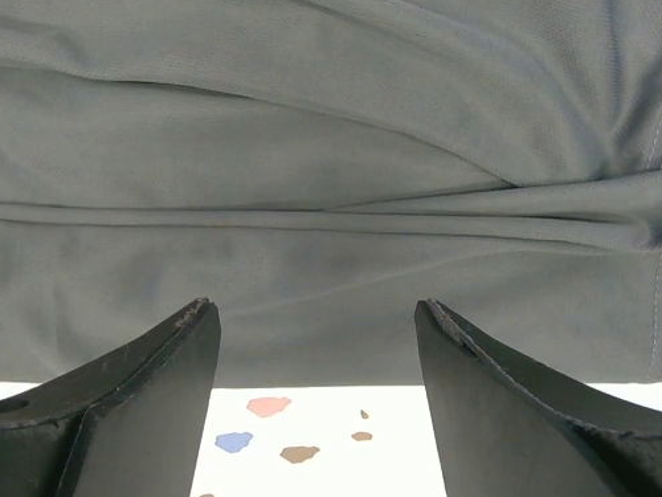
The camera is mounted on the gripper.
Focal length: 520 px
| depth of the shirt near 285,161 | 206 millimetres |
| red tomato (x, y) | Not in the image |
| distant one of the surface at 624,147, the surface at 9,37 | The surface at 624,147 |
